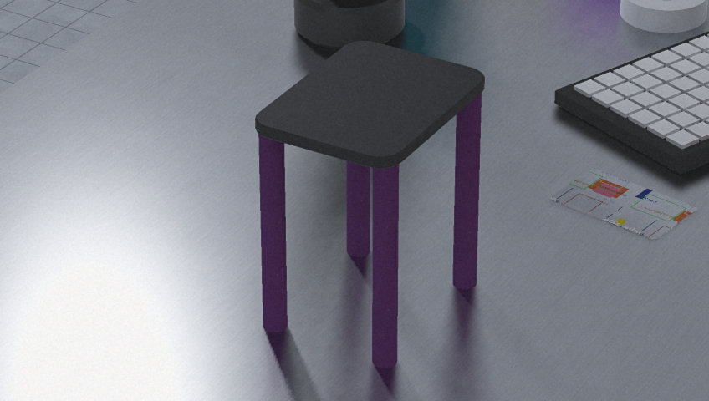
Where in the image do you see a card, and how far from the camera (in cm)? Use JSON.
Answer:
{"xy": [624, 204], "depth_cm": 173.5}

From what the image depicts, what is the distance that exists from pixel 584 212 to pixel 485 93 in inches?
7.14

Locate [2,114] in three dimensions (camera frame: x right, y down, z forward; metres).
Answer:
(-0.252, -0.062, 1.848)

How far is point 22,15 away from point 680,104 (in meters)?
2.104

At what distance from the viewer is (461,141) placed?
5.223 feet

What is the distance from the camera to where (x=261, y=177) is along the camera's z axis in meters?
1.550

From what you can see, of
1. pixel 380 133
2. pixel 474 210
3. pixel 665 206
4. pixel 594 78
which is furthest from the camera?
pixel 594 78

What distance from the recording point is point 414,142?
1508mm

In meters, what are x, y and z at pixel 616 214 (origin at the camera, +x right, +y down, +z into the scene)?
(0.175, 0.009, 1.724)

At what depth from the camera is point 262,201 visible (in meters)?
1.558

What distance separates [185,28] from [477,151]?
17.05 inches

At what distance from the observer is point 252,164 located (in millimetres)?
1785

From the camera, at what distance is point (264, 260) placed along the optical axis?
5.177 feet

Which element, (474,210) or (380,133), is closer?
(380,133)

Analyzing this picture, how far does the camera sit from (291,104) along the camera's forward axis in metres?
1.546

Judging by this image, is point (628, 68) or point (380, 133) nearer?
point (380, 133)

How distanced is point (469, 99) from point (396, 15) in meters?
0.387

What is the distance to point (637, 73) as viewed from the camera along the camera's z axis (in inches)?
73.42
